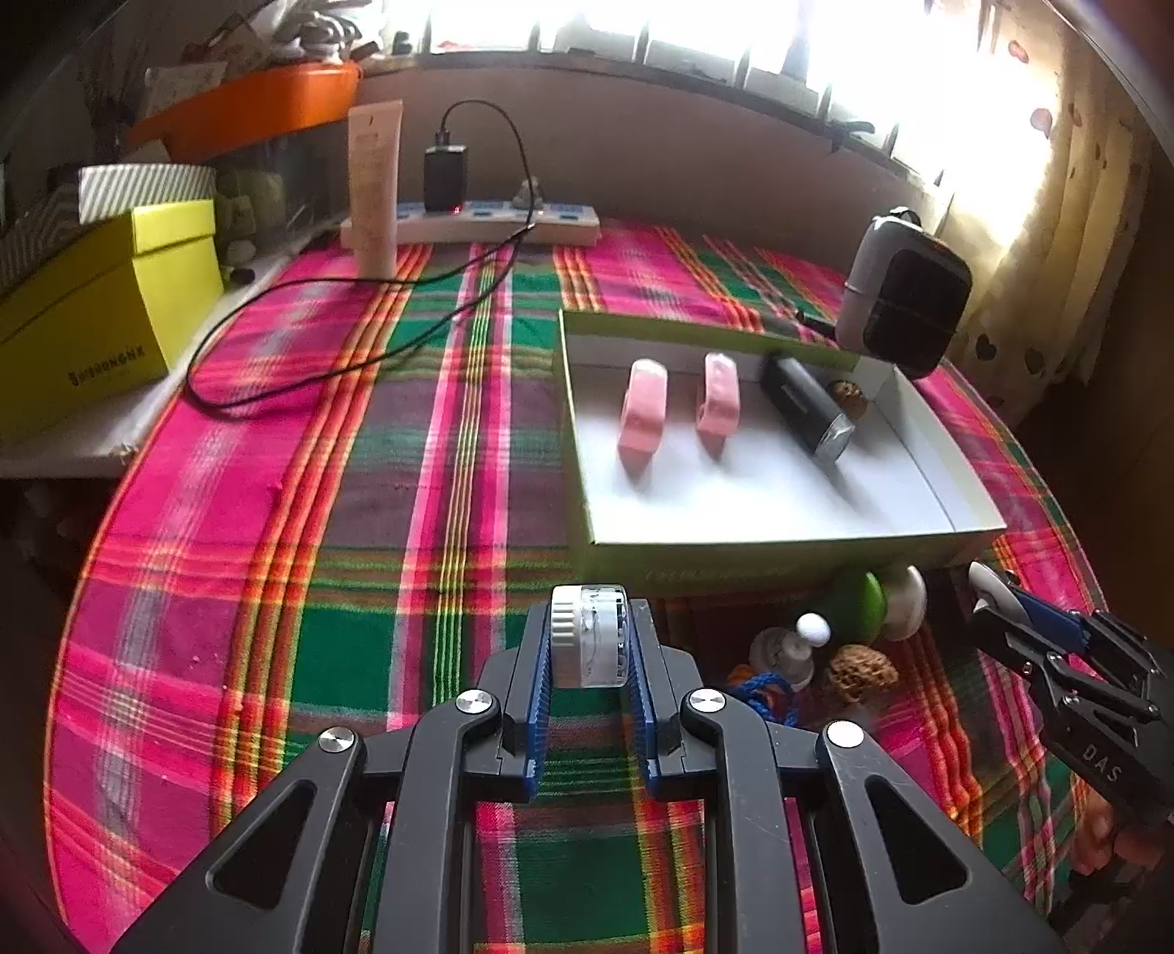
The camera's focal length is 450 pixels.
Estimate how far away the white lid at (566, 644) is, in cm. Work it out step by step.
Physical size ≈ 2.5 cm
Endpoints: (566, 585), (566, 687)
Apparent size = 687 − 585 = 102 px
Depth = focal length × physical size / apparent size = 450 × 2.5 / 102 = 11.0 cm
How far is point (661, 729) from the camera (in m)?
0.071
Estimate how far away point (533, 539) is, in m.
0.172
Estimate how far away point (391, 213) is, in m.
0.264
